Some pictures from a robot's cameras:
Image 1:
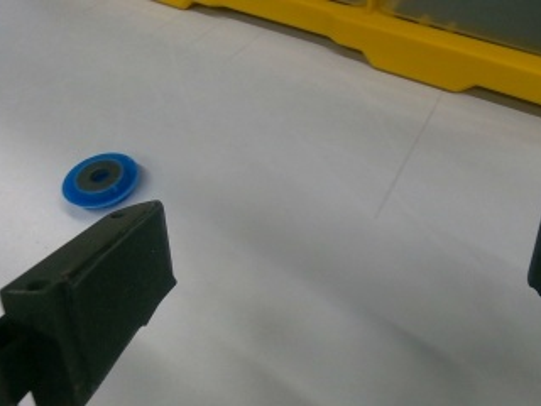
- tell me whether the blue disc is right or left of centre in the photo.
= left
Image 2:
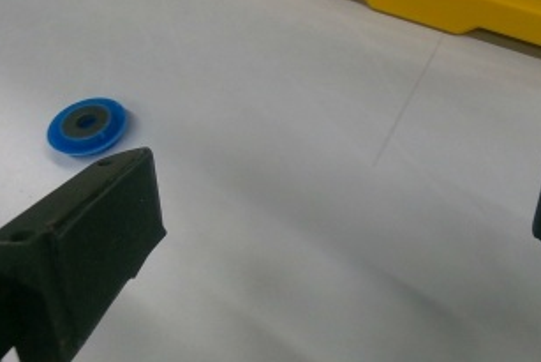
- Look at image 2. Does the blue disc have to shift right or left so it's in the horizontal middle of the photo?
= right
